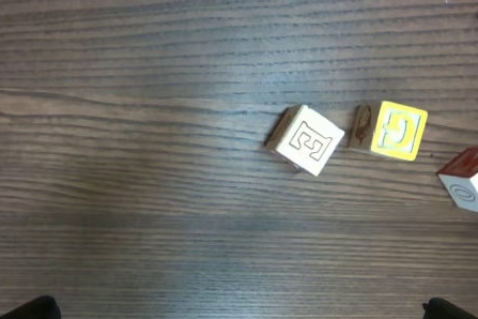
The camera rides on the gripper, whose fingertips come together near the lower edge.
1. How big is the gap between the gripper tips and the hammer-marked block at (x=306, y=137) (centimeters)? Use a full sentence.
Measured at the fingertips, my distance to the hammer-marked block at (x=306, y=137) is 12.6 cm.
